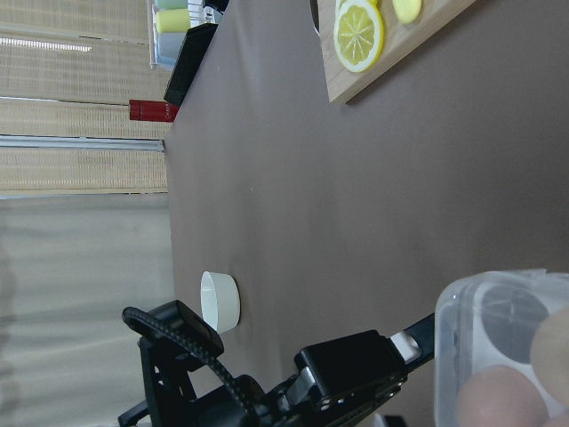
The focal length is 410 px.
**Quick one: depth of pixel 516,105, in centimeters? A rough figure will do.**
About 24 cm.

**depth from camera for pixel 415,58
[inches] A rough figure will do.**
About 12 in.

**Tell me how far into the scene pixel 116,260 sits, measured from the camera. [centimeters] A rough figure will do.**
About 190 cm.

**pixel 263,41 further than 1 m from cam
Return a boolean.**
False

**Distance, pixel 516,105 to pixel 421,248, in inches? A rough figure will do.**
About 5 in.

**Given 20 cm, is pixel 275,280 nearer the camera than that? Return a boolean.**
False

